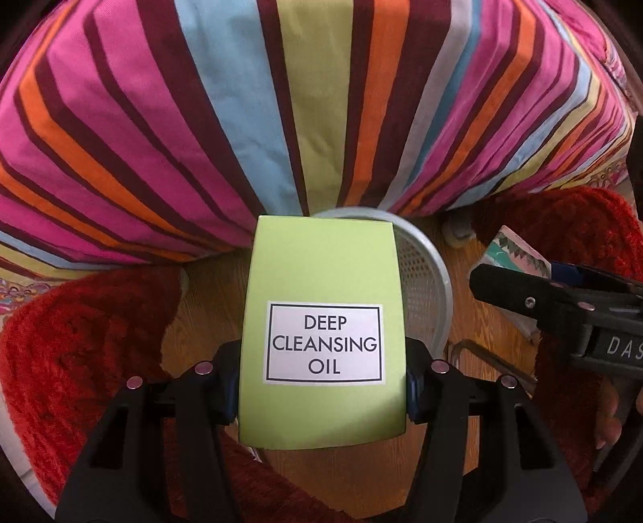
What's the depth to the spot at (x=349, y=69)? Its depth is about 9.1 cm.
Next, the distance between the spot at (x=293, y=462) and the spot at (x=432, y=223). It comes to 68.3 cm.
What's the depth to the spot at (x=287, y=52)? It's roughly 7.6 cm from the lens.
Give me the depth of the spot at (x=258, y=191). Close to 17.4 cm.
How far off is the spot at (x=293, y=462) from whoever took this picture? 46.8 cm.
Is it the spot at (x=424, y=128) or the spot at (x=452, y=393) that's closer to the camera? The spot at (x=452, y=393), I think.
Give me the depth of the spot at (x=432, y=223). It's about 53.5 cm away.
